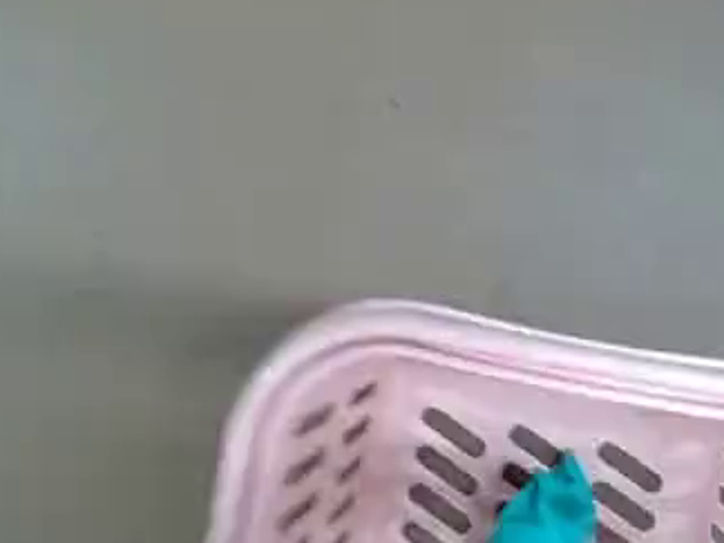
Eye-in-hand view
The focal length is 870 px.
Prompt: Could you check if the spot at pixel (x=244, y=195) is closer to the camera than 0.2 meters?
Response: No.

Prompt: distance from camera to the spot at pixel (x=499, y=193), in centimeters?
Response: 39.4 centimeters.

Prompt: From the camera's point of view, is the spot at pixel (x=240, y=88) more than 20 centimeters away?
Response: Yes.

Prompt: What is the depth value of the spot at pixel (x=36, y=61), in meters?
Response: 0.435 meters.

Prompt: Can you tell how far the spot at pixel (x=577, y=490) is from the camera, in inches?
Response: 14.5 inches.

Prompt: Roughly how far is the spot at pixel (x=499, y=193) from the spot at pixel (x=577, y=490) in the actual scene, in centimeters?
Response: 13.7 centimeters.

